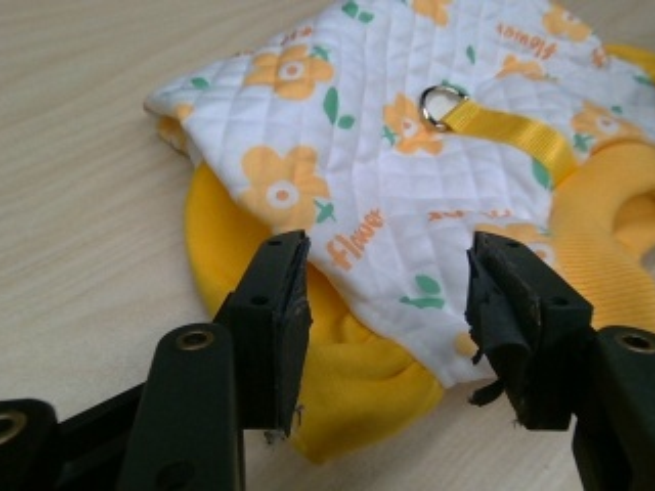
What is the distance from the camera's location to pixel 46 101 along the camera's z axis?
0.175 metres

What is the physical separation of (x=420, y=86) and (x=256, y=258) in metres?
0.125

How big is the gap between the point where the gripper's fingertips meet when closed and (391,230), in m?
0.024

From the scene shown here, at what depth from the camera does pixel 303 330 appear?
8.7 centimetres

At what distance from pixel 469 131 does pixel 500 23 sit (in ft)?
0.235

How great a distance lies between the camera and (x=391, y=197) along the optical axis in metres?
0.144

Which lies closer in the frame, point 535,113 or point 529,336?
point 529,336

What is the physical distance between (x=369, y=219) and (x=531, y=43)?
13.5cm

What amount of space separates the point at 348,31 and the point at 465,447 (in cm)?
14.5

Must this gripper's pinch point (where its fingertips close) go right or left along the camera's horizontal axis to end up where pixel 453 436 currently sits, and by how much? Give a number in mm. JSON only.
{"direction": "right", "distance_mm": 20}

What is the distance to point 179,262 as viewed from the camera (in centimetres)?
14.6

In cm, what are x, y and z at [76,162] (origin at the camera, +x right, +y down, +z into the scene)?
(-8.9, -3.0, 16.1)

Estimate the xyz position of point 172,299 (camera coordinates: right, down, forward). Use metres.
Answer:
(-0.047, 0.017, 0.139)

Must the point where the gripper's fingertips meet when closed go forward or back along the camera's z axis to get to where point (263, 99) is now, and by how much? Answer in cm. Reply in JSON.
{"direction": "forward", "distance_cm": 2.6}

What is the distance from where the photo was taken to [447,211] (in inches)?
5.43

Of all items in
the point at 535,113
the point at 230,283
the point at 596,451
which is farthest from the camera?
the point at 535,113

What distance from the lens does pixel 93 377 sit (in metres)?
0.123

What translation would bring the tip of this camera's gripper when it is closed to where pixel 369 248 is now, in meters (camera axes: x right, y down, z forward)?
(-0.005, -0.006, 0.013)

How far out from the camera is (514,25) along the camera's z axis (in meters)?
0.200

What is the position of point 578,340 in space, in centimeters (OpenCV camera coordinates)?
(4.0, 1.5, 6.9)

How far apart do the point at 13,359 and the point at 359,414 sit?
95 millimetres

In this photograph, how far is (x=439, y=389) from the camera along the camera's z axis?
4.31 inches

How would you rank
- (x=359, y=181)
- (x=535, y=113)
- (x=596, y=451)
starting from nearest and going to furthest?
(x=596, y=451), (x=359, y=181), (x=535, y=113)

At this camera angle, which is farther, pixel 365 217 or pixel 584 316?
pixel 365 217

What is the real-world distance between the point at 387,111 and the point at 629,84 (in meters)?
0.121

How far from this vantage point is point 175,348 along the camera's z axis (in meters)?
0.067

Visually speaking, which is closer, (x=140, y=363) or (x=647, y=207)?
(x=140, y=363)
